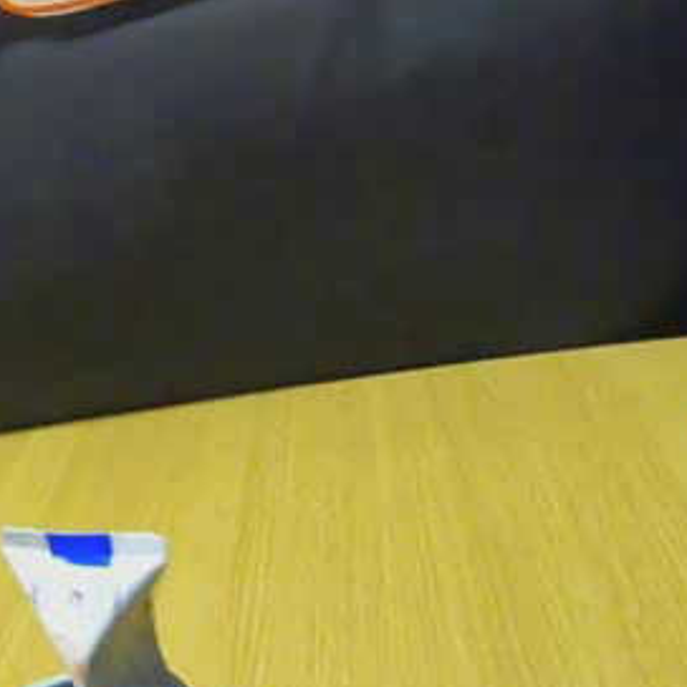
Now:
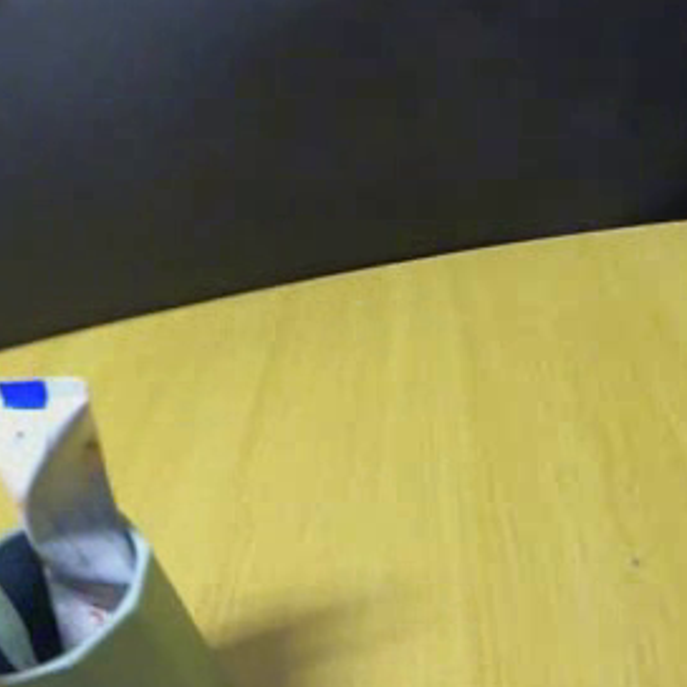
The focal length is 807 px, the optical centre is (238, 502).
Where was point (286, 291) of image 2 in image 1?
[256, 395]
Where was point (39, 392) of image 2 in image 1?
[100, 548]
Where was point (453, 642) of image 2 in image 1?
out of view
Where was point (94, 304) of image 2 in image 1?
[57, 400]
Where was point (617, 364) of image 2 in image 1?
[611, 490]
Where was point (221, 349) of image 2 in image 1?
[192, 456]
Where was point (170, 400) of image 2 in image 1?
[145, 512]
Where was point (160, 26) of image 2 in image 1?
[159, 108]
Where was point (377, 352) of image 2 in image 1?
[362, 468]
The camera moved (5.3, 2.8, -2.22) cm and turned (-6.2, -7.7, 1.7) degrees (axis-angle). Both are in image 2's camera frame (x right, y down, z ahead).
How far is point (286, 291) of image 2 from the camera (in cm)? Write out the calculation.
Match in image 1: (256, 395)
Lens distortion: too large to triangulate
Depth ≈ 61.2 cm
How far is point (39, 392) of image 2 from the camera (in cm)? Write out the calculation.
Match in image 1: (100, 548)
Lens distortion: too large to triangulate
Depth ≈ 22.7 cm
